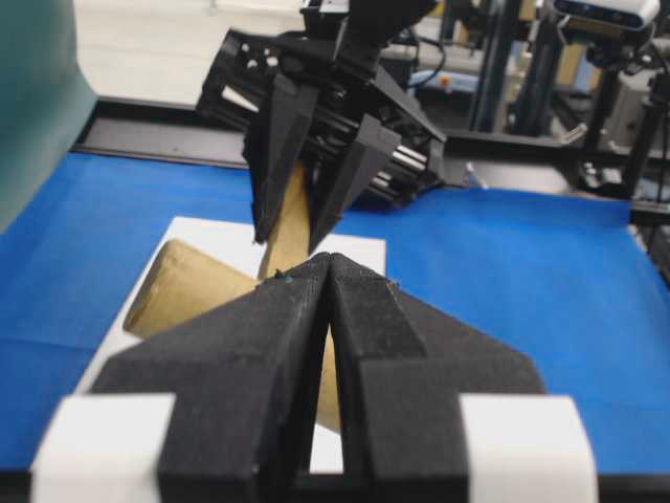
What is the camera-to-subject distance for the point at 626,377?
0.295ft

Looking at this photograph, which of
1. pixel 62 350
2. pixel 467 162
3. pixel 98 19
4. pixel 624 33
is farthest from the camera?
pixel 98 19

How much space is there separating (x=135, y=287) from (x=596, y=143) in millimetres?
900

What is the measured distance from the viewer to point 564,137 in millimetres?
940

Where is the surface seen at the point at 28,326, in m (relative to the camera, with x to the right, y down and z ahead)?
(-0.048, 0.013, 0.108)

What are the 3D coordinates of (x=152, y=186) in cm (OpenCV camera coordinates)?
(-19.5, -7.1, 75.9)

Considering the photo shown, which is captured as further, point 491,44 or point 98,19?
point 98,19

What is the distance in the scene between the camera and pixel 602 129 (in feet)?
3.00

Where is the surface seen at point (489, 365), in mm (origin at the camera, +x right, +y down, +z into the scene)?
(16, 11, 63)

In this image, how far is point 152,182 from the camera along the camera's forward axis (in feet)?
2.52

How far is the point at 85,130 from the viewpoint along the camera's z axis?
87.2 cm

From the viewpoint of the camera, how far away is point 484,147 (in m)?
0.92

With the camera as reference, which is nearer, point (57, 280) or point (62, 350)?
point (62, 350)

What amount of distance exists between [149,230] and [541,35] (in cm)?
142.0

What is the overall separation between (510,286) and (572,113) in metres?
2.65

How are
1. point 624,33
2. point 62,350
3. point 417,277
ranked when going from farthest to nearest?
point 417,277
point 624,33
point 62,350

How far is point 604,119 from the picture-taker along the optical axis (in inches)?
35.79

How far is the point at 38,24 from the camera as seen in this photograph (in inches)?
28.32

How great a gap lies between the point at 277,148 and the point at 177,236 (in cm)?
38.8

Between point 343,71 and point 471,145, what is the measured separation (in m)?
0.60

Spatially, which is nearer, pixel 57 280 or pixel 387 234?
pixel 57 280

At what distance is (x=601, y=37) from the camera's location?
57.5 centimetres

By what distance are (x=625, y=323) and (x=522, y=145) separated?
85.0 cm
